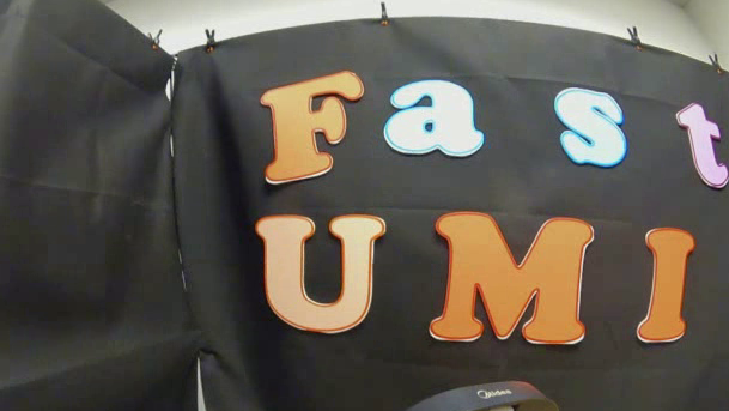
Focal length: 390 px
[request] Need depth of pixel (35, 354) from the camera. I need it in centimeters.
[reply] 42.7 centimeters
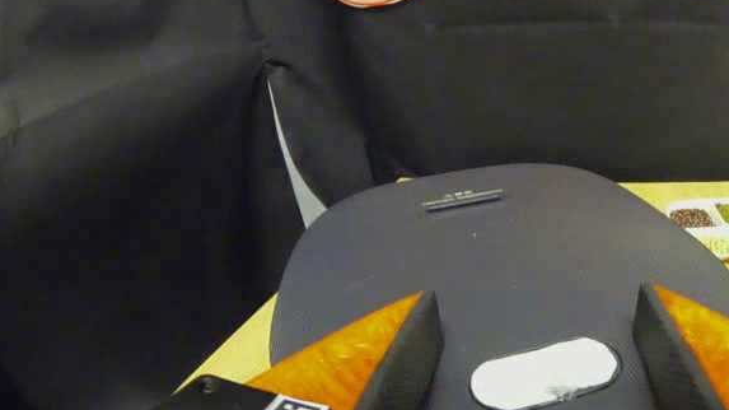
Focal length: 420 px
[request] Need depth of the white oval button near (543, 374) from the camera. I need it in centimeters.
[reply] 12.7 centimeters
